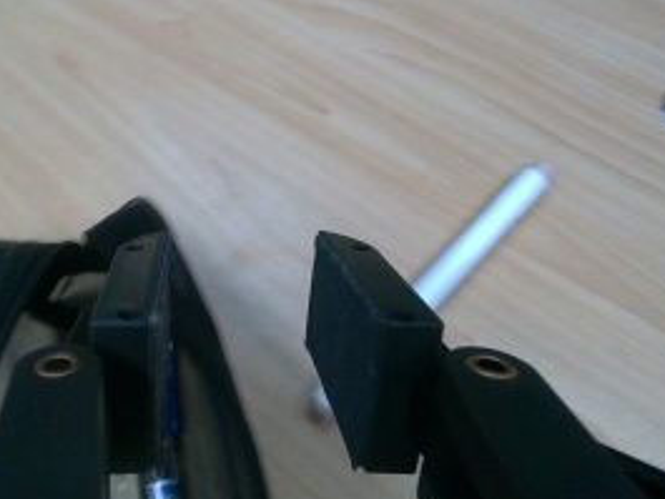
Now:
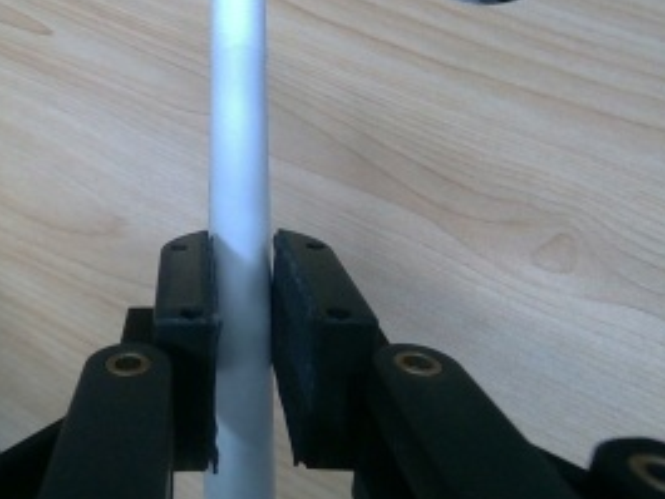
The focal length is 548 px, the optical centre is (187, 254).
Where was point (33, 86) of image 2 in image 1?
[311, 153]
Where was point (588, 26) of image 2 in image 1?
out of view
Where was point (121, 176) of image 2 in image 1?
[386, 242]
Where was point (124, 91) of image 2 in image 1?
[391, 173]
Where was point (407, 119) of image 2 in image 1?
[650, 245]
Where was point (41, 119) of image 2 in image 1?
[316, 181]
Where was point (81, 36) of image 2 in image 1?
[354, 120]
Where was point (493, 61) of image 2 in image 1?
out of view
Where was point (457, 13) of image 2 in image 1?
out of view
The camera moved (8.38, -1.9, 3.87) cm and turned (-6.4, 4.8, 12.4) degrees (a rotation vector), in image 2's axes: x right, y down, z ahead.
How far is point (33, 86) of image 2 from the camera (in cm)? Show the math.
Match in image 1: (311, 153)
Lens distortion: small
With the camera's turn undone = (311, 153) rotated by (6.4, -4.8, -12.4) degrees = (235, 70)
Shift in x = 235 - 33 = 202 px
Pixels from centre = 235 - 187 = 48 px
Depth = (focal length * move right - pixels from centre * move ahead) / shift = (548 * 8.38 - 48 * 3.87) / 202 = (4592.24 - 185.76) / 202 = 4406.48 / 202 = 21.8 cm
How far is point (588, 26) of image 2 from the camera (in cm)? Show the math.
Match in image 1: out of view, so can't triangulate
Depth by eye ~ 19.6 cm
